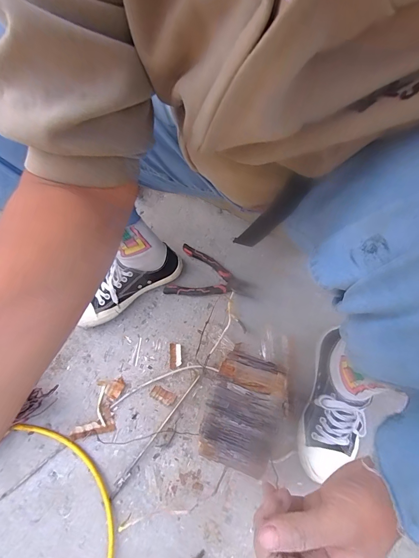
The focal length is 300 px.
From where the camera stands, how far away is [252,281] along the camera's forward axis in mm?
647

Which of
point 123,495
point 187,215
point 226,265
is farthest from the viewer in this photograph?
point 187,215

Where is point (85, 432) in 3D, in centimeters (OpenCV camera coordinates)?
(-22.4, 27.8, 54.8)

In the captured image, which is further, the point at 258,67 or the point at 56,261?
the point at 56,261

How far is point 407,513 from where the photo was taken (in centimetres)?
20.5

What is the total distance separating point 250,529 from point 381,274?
1.678 ft

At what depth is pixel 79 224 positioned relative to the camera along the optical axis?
0.779 feet

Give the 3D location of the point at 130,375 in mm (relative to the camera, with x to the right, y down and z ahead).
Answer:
(-155, 188, 593)

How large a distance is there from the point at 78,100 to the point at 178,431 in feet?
1.72

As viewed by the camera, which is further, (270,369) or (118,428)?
(118,428)

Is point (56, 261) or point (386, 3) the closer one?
point (386, 3)

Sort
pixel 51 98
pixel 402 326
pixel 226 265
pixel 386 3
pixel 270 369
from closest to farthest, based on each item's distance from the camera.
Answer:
1. pixel 386 3
2. pixel 402 326
3. pixel 51 98
4. pixel 270 369
5. pixel 226 265

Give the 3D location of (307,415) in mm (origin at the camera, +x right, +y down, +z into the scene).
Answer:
(166, 232, 515)

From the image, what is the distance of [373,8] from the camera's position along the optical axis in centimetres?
12.7

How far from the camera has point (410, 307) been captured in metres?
0.16

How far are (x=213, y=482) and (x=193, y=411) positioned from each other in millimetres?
116

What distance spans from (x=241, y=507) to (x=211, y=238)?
0.52 meters

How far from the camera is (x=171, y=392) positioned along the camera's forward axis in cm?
57.5

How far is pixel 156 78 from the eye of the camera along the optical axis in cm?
21.1

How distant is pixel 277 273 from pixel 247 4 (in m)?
0.53

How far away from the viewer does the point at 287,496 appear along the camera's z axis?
0.26 meters

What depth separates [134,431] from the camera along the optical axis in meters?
0.55

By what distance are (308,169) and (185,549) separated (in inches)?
22.46
